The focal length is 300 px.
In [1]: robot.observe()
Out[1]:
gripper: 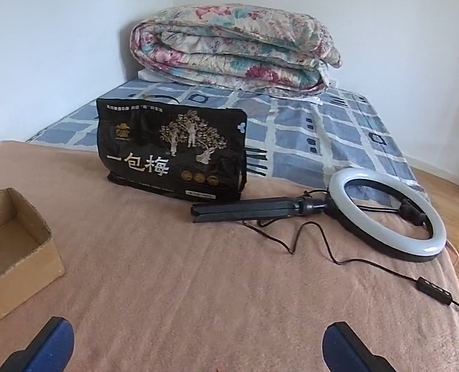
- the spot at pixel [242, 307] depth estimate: 12.6 in
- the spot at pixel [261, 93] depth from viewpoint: 42.0 in
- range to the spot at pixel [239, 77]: 41.5 in
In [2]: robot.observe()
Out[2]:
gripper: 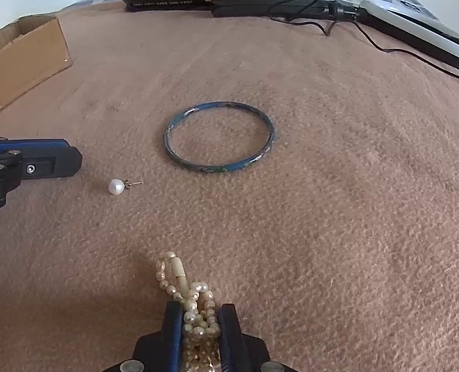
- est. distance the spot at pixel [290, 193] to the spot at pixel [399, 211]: 2.5 in
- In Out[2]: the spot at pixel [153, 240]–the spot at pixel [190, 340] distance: 2.2 in
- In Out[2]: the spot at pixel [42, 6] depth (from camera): 22.9 in
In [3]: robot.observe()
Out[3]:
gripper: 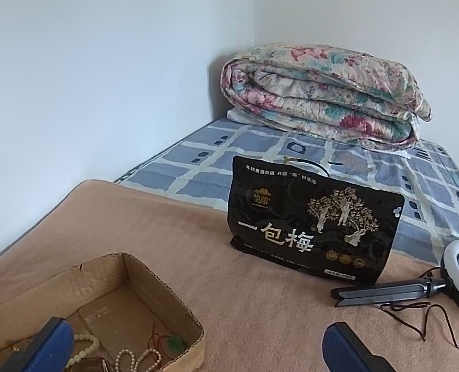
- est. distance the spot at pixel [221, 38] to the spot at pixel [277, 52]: 10.1 in
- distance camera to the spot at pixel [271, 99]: 40.4 in
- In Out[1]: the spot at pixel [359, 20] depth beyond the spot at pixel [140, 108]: 31.3 in
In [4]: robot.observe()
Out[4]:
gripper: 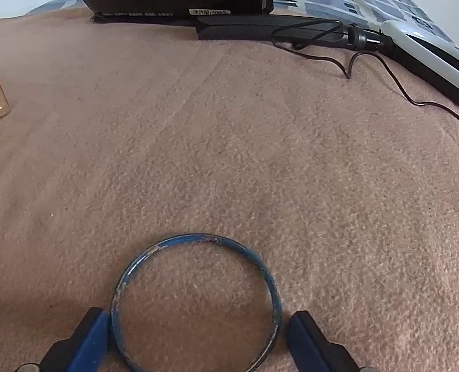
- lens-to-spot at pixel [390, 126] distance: 8.2 in
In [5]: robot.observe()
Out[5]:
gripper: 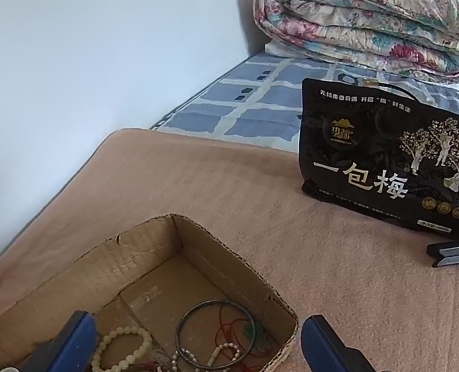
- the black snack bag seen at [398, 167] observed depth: 11.4 in
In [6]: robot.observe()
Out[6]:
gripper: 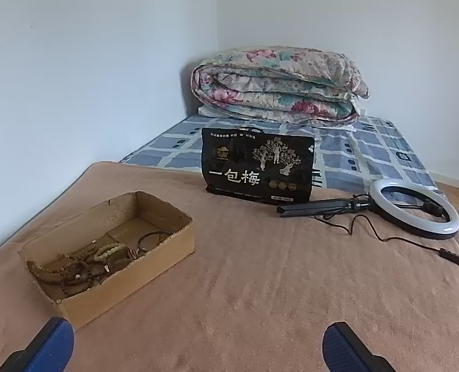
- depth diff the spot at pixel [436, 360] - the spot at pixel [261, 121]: -38.9 in
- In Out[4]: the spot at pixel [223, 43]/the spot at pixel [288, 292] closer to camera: the spot at pixel [288, 292]
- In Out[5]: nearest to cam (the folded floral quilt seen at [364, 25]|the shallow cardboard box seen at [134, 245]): the shallow cardboard box
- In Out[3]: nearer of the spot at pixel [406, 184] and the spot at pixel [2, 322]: the spot at pixel [2, 322]
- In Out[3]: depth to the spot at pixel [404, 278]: 16.2 in
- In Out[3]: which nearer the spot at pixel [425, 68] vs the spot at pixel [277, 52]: the spot at pixel [277, 52]
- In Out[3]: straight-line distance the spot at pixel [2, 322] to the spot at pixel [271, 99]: 39.0 in
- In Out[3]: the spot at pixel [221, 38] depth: 42.5 in
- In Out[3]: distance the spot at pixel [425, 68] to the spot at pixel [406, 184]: 31.6 in
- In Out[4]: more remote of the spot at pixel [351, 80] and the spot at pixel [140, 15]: the spot at pixel [140, 15]
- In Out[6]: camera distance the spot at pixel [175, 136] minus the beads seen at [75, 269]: 27.3 in
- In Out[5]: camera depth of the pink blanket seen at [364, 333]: 9.0 in
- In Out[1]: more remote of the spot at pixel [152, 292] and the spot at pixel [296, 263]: the spot at pixel [296, 263]
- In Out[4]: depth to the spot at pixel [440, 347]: 4.1 in
